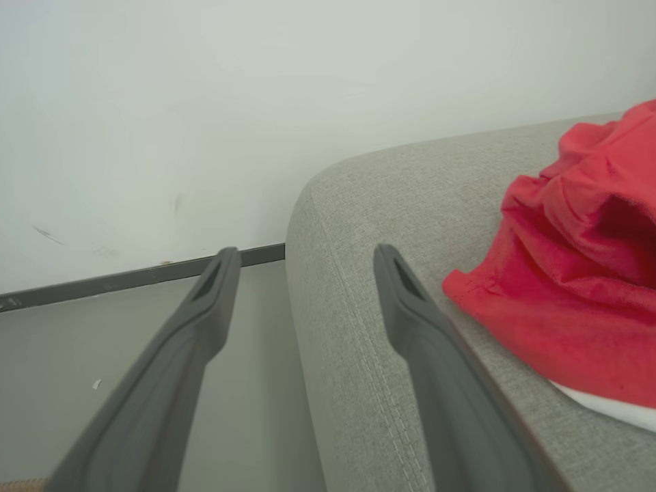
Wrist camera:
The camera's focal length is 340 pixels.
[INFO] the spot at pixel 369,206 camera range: 12 inches.
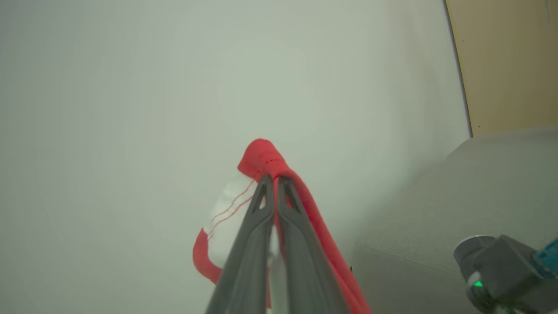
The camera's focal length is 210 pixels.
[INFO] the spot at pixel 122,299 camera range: 19 inches.
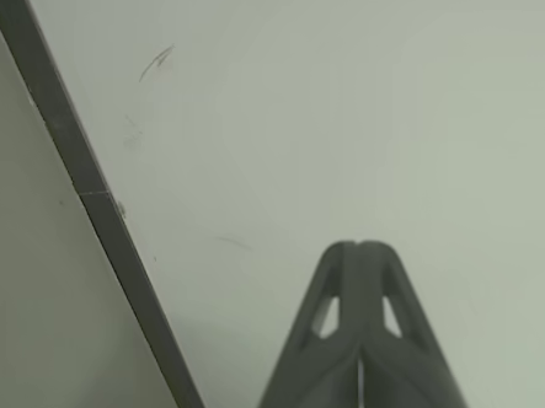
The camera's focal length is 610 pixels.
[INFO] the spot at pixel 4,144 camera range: 29 inches.
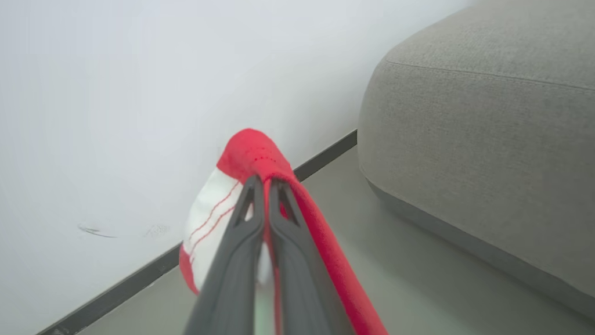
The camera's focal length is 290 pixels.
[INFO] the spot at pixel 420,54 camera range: 15 inches.
